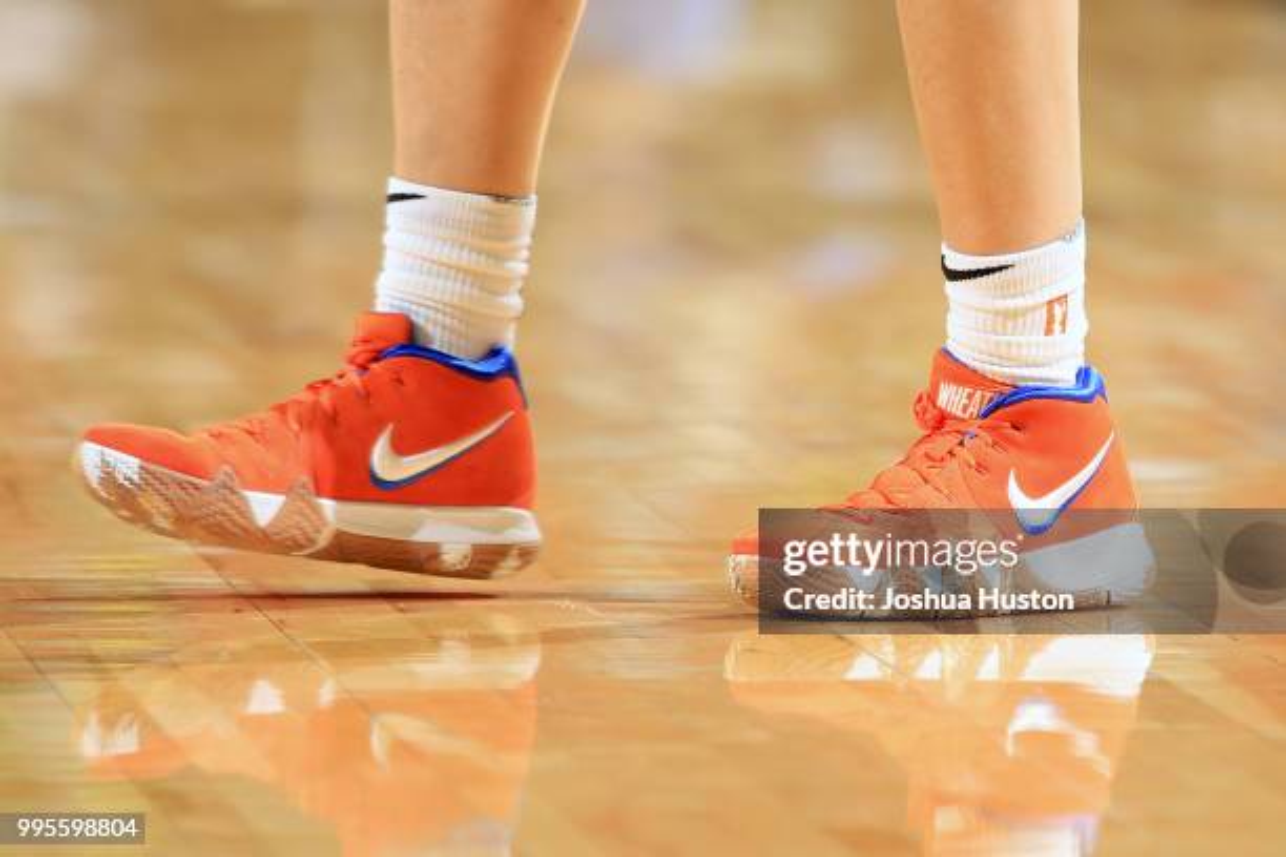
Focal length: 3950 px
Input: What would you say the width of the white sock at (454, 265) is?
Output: roughly 0.10 metres
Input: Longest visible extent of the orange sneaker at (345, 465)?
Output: roughly 0.27 metres
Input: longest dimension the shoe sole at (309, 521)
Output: roughly 0.28 metres
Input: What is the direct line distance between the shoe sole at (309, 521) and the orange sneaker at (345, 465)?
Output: roughly 0.04 metres
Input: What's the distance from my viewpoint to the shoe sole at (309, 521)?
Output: roughly 2.39 metres
